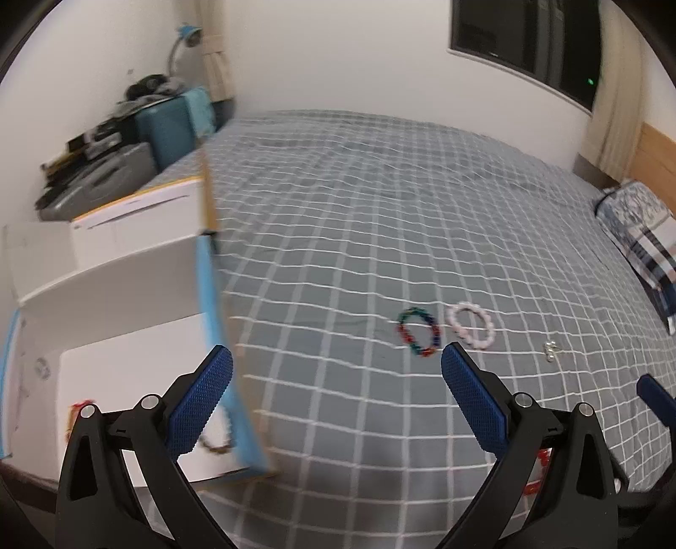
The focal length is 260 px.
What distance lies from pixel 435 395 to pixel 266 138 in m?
0.930

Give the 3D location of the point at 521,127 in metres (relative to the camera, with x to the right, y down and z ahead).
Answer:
(0.840, -0.681, 0.802)

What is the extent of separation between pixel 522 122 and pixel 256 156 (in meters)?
1.140

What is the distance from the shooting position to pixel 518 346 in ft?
0.952

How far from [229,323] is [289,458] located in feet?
0.596

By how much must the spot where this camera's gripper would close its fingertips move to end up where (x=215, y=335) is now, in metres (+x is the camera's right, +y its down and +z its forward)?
(-0.087, 0.007, 0.040)

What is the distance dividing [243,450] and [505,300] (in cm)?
40.4

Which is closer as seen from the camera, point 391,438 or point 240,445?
point 240,445

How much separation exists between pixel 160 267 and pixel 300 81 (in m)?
1.064

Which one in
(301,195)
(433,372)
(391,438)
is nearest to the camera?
(391,438)

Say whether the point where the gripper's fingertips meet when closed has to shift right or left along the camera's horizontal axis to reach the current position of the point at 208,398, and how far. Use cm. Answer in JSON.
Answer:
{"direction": "left", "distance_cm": 4.9}

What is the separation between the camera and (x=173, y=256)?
24.7cm

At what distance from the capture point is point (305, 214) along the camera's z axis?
504 mm

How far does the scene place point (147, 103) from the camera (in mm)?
618

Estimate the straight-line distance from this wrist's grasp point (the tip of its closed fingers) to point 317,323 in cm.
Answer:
18.5

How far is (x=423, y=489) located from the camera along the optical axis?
0.589 feet

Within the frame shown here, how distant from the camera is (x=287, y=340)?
0.964ft

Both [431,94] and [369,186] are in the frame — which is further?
[431,94]

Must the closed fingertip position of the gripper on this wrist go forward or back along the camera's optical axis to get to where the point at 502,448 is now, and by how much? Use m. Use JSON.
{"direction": "back", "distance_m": 0.077}

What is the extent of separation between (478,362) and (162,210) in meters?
0.574

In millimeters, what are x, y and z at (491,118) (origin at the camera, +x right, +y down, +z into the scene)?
(679, -696, 830)

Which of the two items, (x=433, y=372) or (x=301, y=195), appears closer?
(x=433, y=372)

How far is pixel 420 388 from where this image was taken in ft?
0.856

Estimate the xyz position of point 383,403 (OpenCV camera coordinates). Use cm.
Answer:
(5.0, 13.3, 25.0)

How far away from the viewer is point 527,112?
0.741 metres

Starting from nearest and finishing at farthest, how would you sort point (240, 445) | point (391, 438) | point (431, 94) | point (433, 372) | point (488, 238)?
point (240, 445) < point (391, 438) < point (433, 372) < point (488, 238) < point (431, 94)

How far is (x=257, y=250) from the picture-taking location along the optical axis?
1.357 feet
